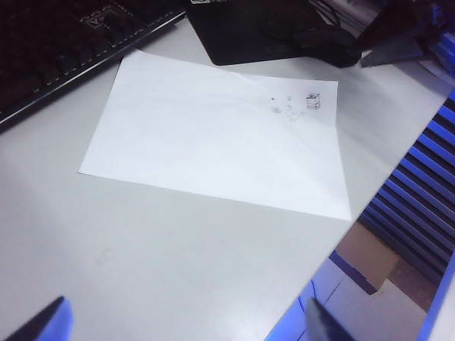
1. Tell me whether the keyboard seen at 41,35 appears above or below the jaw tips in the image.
Above
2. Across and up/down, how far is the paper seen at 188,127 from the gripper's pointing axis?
Left 1.2 inches, down 3.1 inches
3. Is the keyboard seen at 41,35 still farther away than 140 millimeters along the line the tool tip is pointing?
Yep
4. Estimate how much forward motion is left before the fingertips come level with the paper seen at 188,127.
About 12.5 inches
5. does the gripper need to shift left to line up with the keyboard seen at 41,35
Yep
